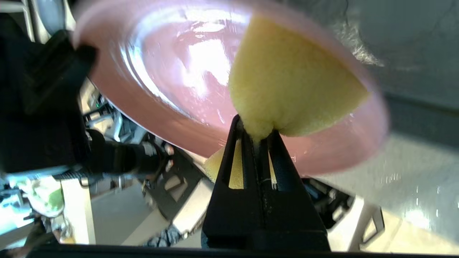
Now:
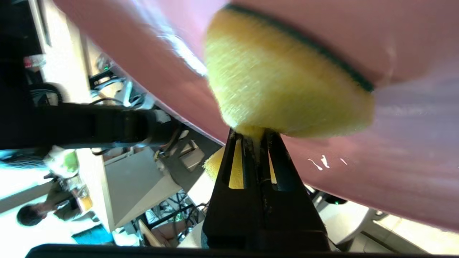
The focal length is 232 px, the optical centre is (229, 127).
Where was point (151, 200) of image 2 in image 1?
[138, 238]
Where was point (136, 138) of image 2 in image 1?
[124, 169]
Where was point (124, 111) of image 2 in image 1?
[113, 144]
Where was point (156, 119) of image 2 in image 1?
[143, 152]
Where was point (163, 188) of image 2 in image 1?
[152, 224]
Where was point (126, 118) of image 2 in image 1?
[115, 150]
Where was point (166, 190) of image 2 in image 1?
[154, 226]
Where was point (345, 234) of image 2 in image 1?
out of view
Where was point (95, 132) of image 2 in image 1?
[86, 163]
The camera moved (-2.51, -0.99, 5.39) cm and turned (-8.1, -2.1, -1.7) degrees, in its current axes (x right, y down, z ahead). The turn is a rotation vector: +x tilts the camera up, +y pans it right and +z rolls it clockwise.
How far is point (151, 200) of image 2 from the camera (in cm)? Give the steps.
In image 1: (138, 238)
Lens distortion: small
Corrected for the turn = (138, 238) rotated by (8.1, 2.1, 1.7) degrees = (150, 196)
Parallax in y = 196 - 200 = -4 px, too small to triangulate
Depth by eye ≈ 178.2 cm
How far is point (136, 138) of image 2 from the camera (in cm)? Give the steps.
In image 1: (124, 169)
Lens distortion: small
Corrected for the turn = (124, 169) rotated by (8.1, 2.1, 1.7) degrees = (135, 132)
Parallax in y = 132 - 138 = -6 px, too small to triangulate
Depth by eye ≈ 48.3 cm
